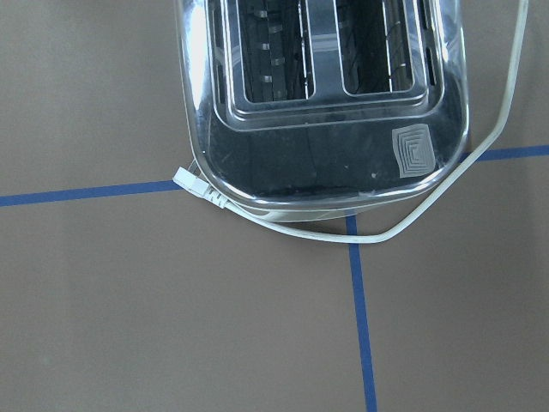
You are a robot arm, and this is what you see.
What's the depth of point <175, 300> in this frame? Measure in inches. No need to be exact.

15 inches.

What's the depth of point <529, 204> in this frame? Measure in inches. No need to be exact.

15 inches.

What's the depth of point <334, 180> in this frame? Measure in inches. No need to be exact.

8 inches.

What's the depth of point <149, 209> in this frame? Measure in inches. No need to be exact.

15 inches.

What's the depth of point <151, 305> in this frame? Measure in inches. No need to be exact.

15 inches.

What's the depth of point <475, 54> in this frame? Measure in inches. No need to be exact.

16 inches.

